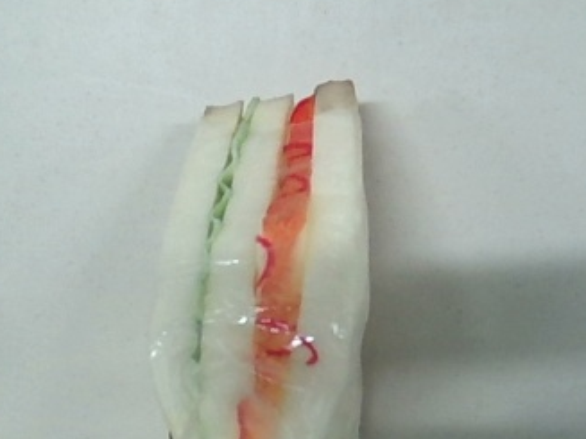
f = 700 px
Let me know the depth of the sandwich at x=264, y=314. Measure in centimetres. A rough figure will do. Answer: 15 cm
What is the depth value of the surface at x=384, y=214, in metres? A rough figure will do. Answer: 0.22 m
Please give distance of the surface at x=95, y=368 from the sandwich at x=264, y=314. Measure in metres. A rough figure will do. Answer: 0.12 m
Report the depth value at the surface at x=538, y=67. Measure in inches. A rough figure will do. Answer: 8 in
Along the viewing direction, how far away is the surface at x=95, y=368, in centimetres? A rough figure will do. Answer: 24 cm
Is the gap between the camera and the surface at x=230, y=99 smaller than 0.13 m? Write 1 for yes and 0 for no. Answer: 0
